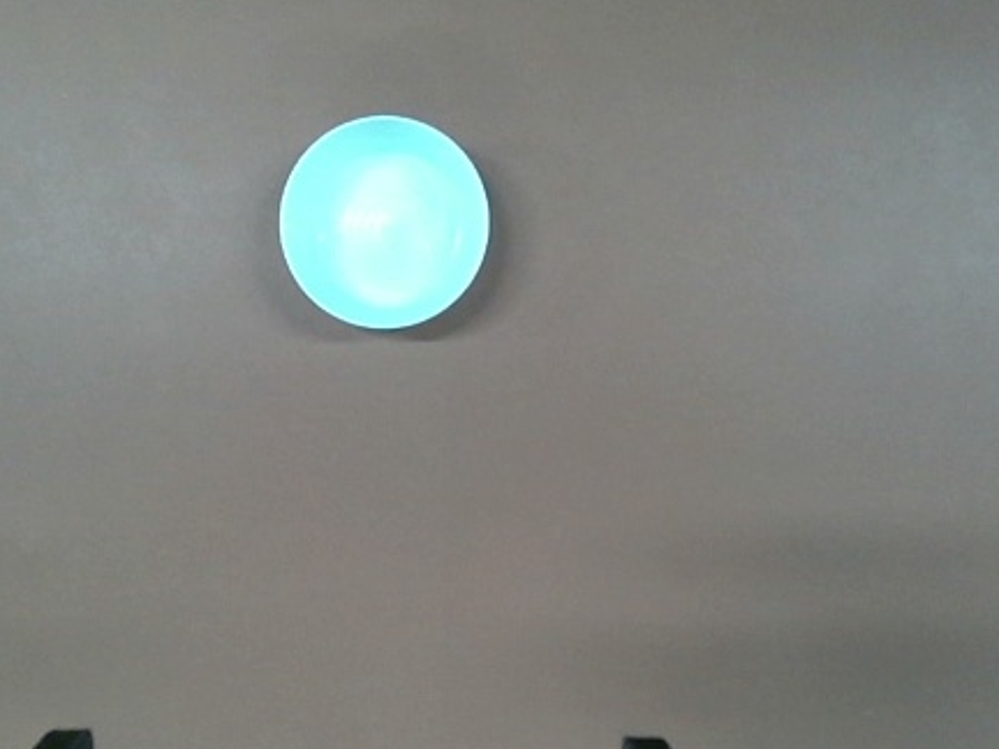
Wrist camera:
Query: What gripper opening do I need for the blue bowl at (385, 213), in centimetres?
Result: 12 cm
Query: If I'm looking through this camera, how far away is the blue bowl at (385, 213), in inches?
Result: 21 in
